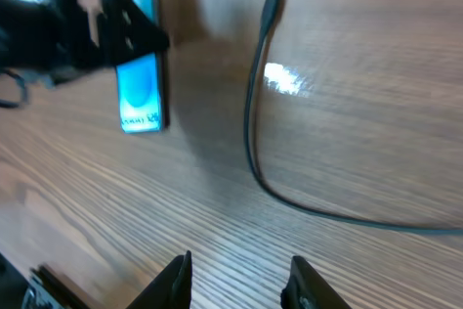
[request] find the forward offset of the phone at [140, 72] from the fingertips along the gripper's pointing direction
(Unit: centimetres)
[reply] Approximately 26 centimeters
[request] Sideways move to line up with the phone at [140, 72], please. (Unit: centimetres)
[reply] Left by 11 centimeters
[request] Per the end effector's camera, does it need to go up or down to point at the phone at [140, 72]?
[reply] Up
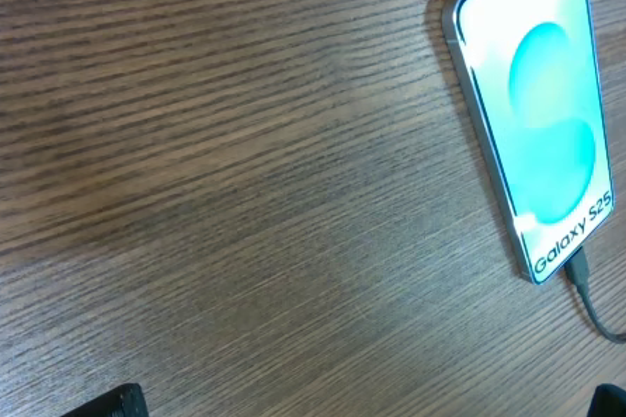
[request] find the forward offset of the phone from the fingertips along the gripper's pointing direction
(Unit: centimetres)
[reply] Approximately 12 centimeters
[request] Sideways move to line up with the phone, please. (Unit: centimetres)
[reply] Right by 6 centimeters
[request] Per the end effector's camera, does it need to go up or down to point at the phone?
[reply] Up
